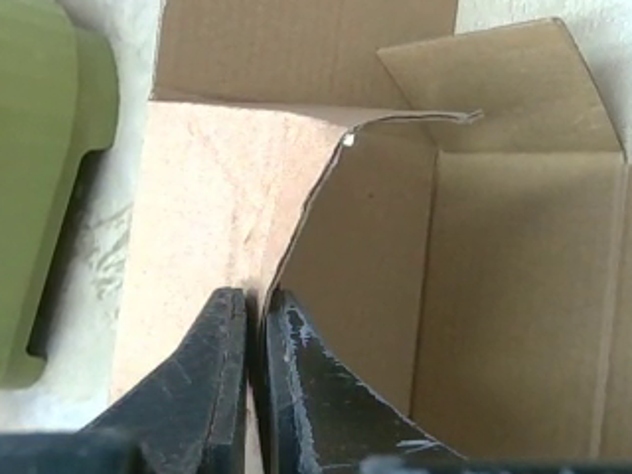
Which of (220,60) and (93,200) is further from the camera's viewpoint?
(93,200)

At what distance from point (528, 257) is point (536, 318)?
0.62 inches

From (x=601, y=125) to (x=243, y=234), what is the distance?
3.75 inches

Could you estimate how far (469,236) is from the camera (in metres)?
0.218

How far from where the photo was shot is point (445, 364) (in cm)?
22.1

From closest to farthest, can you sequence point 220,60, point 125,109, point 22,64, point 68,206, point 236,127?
point 236,127
point 220,60
point 22,64
point 125,109
point 68,206

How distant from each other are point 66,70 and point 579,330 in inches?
10.71

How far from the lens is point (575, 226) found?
0.642 feet

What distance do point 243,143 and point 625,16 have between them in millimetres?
109

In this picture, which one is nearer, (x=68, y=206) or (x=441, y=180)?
(x=441, y=180)

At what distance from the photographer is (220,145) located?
14.9 centimetres

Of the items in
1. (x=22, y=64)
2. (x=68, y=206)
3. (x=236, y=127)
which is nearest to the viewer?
(x=236, y=127)

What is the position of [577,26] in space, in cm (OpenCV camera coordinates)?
(6.7, -5.4, 20.3)

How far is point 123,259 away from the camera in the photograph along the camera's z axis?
0.376 metres

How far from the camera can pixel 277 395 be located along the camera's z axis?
0.313 ft

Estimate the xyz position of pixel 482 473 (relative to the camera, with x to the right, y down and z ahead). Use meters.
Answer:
(0.007, 0.010, 0.034)

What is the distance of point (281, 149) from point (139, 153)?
25.0 centimetres

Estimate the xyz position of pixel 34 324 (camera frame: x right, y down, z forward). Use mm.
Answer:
(-165, 52, 448)

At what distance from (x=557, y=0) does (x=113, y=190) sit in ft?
0.817

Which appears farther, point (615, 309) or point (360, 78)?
point (360, 78)

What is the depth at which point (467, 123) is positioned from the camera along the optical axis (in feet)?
0.686

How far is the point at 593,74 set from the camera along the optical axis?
199 millimetres

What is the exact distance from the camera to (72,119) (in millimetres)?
366
